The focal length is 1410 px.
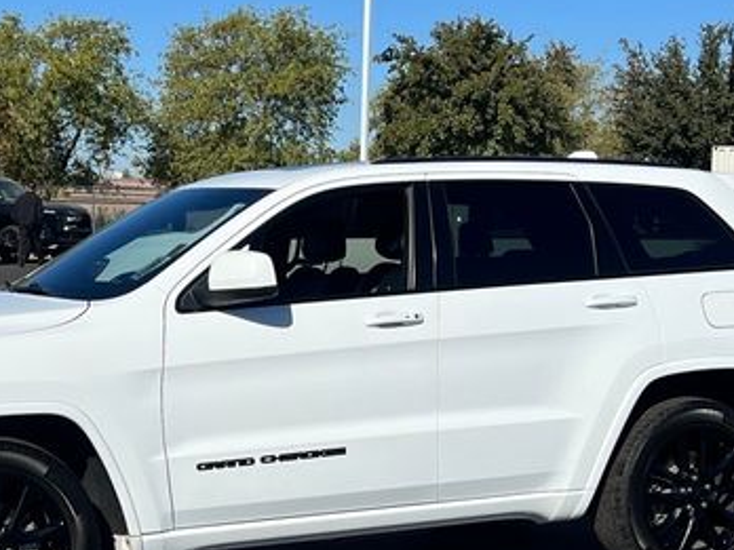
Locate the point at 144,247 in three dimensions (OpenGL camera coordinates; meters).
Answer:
(-0.89, 0.11, -5.59)

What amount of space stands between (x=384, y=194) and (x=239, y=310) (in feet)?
2.94

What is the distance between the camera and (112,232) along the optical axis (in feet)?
19.8

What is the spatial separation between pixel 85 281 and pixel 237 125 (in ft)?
189

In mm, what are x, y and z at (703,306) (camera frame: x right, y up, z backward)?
(1430, -138, -6144)

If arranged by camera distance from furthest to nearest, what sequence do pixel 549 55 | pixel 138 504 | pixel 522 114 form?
pixel 549 55, pixel 522 114, pixel 138 504

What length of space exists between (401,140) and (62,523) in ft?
118

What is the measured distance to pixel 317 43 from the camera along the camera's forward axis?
208ft

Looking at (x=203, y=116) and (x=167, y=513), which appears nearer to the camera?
(x=167, y=513)

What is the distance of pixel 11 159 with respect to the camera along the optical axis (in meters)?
52.5

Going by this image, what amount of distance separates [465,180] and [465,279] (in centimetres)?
46

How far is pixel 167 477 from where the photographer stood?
505 centimetres

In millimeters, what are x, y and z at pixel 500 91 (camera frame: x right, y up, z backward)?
(3722, 5121, -40175)

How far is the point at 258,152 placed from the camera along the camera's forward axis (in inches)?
2440

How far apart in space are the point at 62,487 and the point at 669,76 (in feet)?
129

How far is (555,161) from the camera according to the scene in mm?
6257

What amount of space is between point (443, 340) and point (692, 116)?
3795cm

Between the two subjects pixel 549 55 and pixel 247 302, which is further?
pixel 549 55

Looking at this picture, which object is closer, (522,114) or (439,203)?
(439,203)

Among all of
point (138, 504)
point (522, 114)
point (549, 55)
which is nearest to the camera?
point (138, 504)

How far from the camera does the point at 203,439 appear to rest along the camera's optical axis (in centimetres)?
510

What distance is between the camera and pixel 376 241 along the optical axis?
5.66 meters

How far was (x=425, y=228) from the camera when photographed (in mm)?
5708
